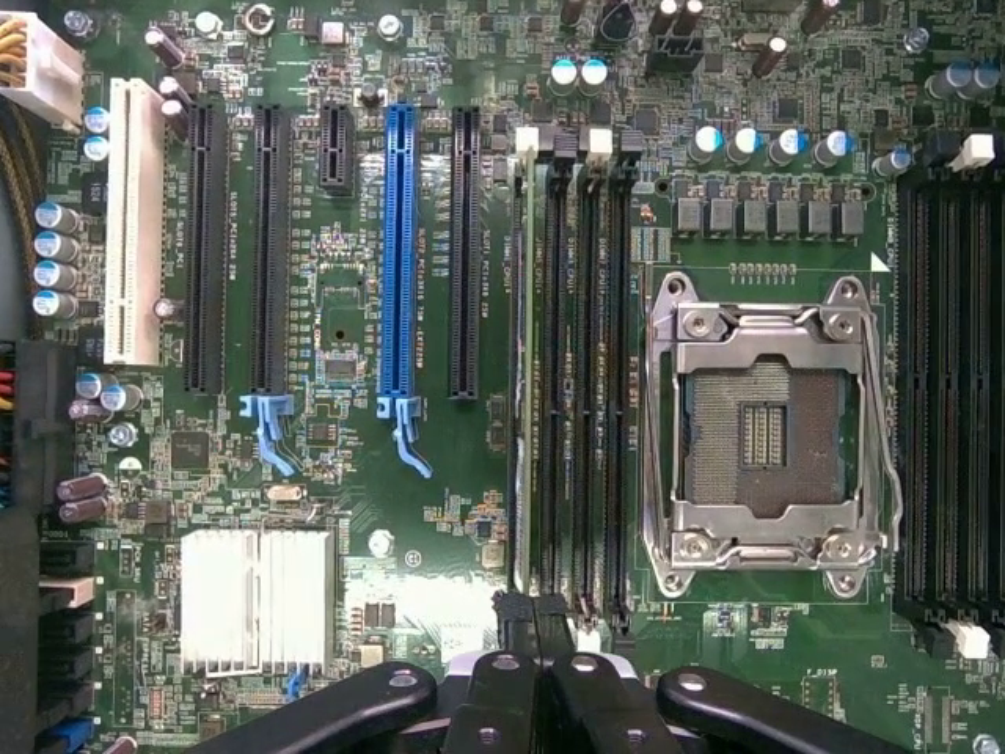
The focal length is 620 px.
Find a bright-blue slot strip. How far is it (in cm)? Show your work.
Position in the image: (399, 252)
Opposite edges: (390, 106), (405, 462)
Span in pixels = sqrt((405 - 390)^2 + (462 - 106)^2) = 356 px
Actual span ≈ 11.0 cm
Depth = focal length * actual span / span in pixels = 620 * 11.0 / 356 = 19.2 cm
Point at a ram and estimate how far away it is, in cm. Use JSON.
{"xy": [528, 377], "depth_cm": 19.3}
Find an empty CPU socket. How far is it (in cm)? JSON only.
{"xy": [770, 432], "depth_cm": 19.7}
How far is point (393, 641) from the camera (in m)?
0.198
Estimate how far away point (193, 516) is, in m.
0.198
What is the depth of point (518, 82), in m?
0.201
